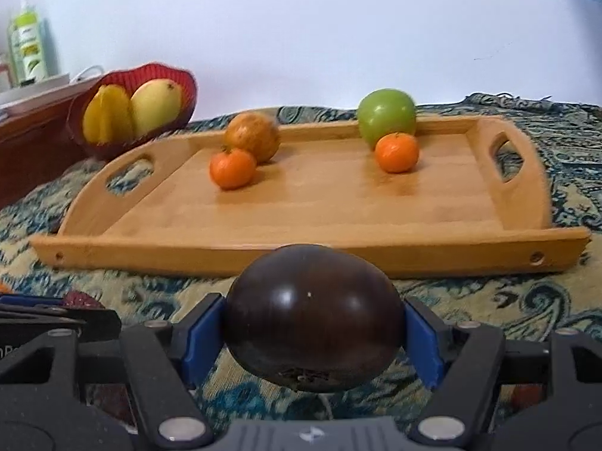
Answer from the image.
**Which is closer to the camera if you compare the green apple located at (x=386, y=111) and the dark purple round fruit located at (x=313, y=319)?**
The dark purple round fruit

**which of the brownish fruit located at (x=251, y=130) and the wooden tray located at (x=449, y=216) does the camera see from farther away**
The brownish fruit

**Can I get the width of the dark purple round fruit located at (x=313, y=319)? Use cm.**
5.2 centimeters

